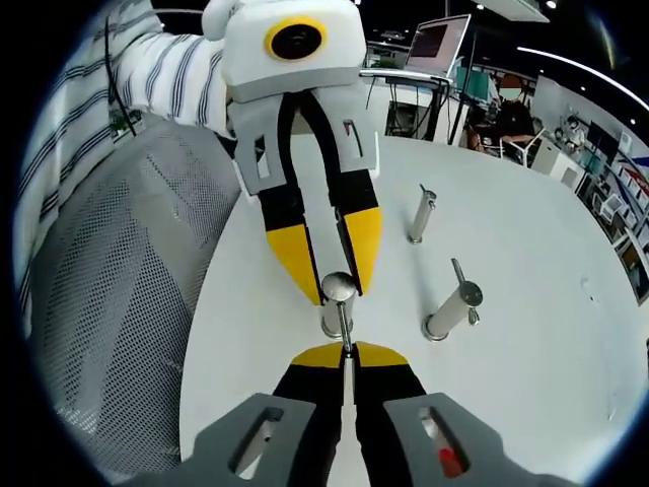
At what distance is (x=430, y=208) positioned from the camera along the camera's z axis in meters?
0.192

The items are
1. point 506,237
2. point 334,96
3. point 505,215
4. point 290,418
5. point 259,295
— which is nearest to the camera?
point 290,418

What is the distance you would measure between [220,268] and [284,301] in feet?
0.270

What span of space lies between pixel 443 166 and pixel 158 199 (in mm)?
470

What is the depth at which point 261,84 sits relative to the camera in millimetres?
84

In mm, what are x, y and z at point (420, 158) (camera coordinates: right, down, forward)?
(163, -180, 384)

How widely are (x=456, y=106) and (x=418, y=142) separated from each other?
1539 millimetres

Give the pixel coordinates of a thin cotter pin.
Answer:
(346, 323)

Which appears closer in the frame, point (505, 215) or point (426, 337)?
point (426, 337)

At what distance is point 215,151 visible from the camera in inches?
10.27

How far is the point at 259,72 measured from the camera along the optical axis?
0.246 feet

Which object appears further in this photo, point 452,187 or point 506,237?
point 452,187

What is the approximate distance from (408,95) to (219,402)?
6.542 ft

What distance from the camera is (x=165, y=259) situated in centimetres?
17.8

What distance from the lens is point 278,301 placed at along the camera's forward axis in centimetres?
18.0

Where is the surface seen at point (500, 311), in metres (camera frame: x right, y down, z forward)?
(0.169, 0.067, 0.172)

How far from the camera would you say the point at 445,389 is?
129mm

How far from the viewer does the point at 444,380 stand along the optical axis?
5.27 inches
